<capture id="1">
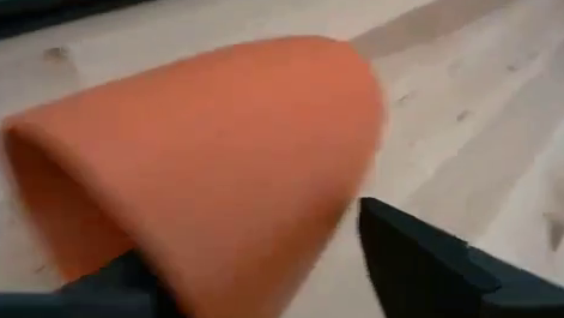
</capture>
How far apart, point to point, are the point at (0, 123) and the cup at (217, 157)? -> 0.089m
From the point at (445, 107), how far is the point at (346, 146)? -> 0.167m
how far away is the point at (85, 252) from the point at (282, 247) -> 0.063m
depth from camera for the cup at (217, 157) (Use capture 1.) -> 0.083m
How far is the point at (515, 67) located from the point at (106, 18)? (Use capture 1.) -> 0.315m
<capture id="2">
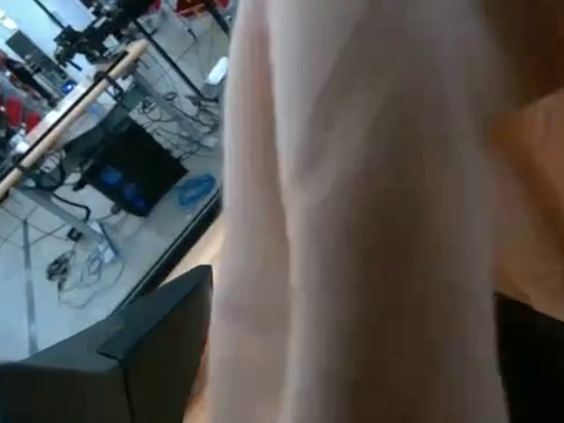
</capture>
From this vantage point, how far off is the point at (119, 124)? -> 2.526m
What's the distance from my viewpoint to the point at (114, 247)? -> 2.637m
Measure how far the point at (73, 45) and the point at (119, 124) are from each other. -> 0.565m
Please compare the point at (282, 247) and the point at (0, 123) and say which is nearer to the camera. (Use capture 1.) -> The point at (282, 247)
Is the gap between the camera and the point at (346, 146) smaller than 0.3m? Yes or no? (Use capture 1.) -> Yes
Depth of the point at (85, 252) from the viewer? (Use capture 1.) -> 0.114m
